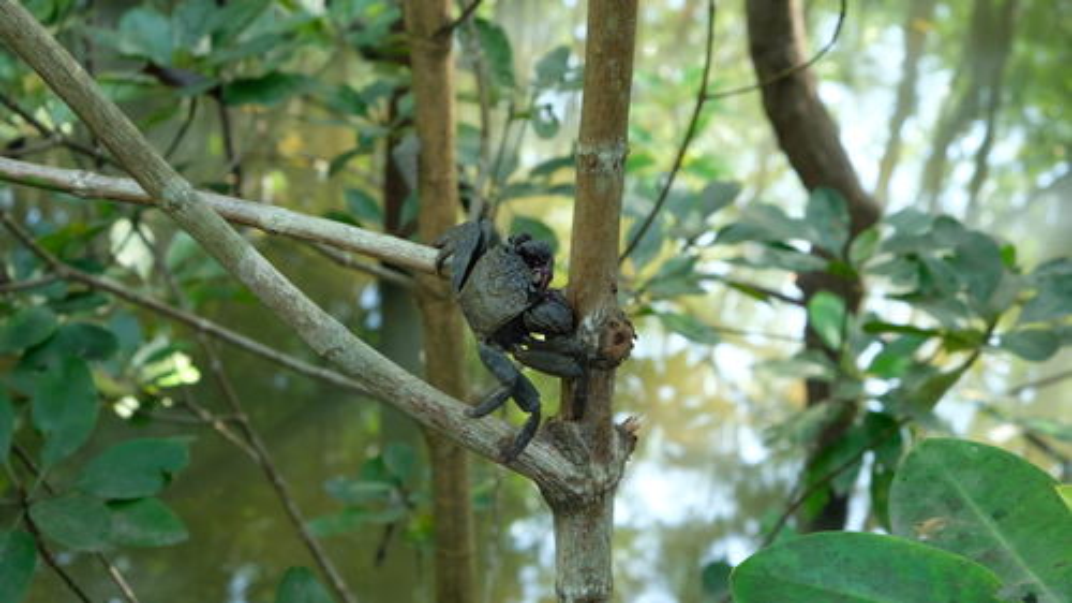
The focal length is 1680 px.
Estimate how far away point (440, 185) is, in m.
0.857
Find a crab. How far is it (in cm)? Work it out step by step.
Pixel: (511, 316)
Endpoints: (481, 219), (534, 434)
Size in the image = √((534 − 481)² + (434 − 219)²) = 221 px
Physical size ≈ 8.7 cm
Distance from the camera = focal length × physical size ÷ size in the image = 1680 × 8.7 ÷ 221 = 66.1 cm
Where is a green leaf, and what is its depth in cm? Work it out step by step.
Pixel: (136, 468)
Endpoints: (78, 486), (187, 451)
Size in the image = √((187 − 78)² + (486 − 451)²) = 114 px
Physical size ≈ 5.2 cm
Distance from the camera = focal length × physical size ÷ size in the image = 1680 × 5.2 ÷ 114 = 76.6 cm
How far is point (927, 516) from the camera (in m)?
0.570
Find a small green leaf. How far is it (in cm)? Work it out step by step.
Pixel: (860, 571)
Endpoints: (734, 569), (1000, 582)
Size in the image = √((1000 − 734)² + (582 − 569)²) = 266 px
Physical size ≈ 8.3 cm
Distance from the camera = focal length × physical size ÷ size in the image = 1680 × 8.3 ÷ 266 = 52.4 cm
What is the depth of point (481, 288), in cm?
66.1
